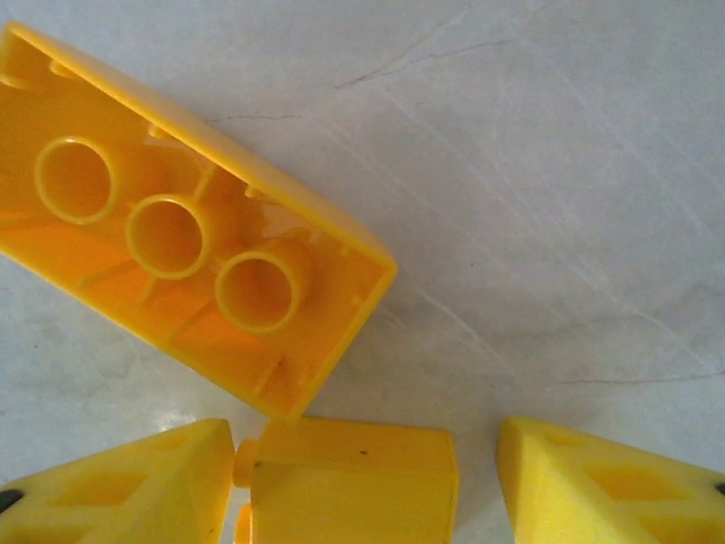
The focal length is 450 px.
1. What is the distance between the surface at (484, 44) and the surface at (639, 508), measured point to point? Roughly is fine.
About 7 cm.
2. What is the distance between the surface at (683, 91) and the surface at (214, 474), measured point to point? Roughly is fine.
About 11 cm.
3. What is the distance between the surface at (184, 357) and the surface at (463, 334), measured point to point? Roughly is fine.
About 5 cm.
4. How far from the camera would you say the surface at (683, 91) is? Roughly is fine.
About 8 cm.
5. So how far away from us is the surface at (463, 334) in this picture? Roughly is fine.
About 9 cm.
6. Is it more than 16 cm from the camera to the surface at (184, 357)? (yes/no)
No.
